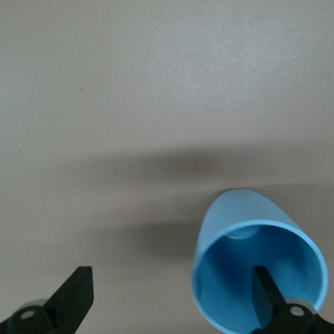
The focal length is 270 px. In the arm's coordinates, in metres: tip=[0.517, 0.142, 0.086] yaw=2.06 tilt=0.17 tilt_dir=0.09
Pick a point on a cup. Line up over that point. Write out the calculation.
Cup: pixel (233, 271)
Where the gripper would land: (185, 214)
Offset right in the picture: about 0.041 m
Offset up in the picture: about -0.031 m
Picture right, in the arm's axes = (cos(yaw), sin(yaw)) = (cos(2.06), sin(2.06)) = (-0.470, 0.883)
Picture up, in the arm's axes = (-sin(yaw), cos(yaw)) = (-0.883, -0.470)
Move = offset right * picture right + offset up * picture up = 0.041 * (-0.470, 0.883) + (-0.031) * (-0.883, -0.470) = (0.008, 0.051) m
Goal = tip + move = (0.517, 0.142) + (0.008, 0.051) = (0.525, 0.193) m
Distance to move = sqrt(0.008^2 + 0.051^2) = 0.052 m
Already lined up (within 0.02 m)? 0.052 >= 0.02, so no
